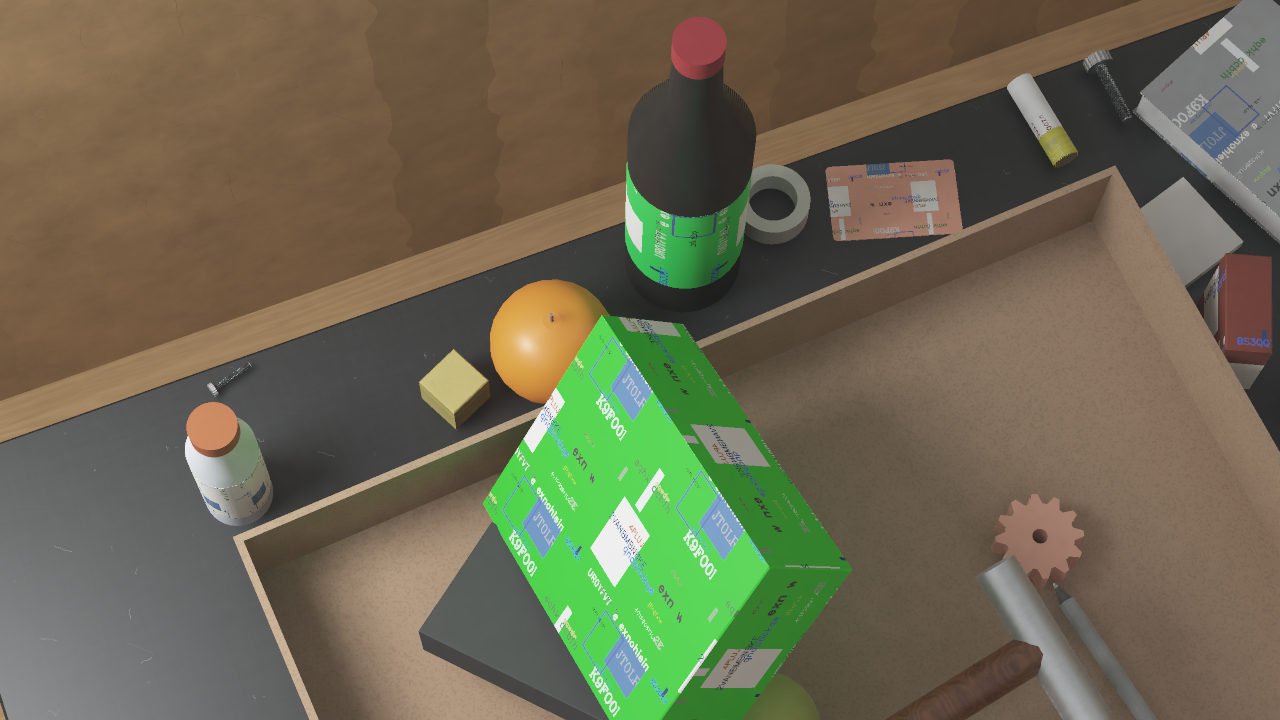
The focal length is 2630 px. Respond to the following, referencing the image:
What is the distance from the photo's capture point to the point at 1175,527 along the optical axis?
1659mm

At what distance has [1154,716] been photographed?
5.269 feet

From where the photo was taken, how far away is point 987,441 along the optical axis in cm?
167.8

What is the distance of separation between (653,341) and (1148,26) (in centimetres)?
109.3

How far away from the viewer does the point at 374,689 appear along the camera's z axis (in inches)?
63.51

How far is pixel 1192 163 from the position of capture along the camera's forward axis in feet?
5.753

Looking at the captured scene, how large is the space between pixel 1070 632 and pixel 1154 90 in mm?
372

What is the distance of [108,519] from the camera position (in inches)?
65.08

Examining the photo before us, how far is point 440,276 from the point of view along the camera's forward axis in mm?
2377

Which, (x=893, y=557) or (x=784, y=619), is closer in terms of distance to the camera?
(x=784, y=619)

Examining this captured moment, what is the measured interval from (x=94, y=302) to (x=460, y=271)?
339 mm

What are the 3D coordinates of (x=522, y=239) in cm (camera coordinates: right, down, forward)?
(-10.7, -11.0, 239.2)

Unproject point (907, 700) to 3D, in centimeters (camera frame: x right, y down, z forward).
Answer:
(16.4, 20.9, 161.6)

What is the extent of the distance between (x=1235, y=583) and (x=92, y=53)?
0.867m

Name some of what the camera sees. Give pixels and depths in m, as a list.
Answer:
- gear (1044, 530): 1.635 m
- bolt (227, 379): 1.681 m

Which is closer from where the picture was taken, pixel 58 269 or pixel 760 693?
pixel 760 693

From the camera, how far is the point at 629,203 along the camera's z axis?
63.52 inches

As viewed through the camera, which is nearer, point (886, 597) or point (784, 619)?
point (784, 619)
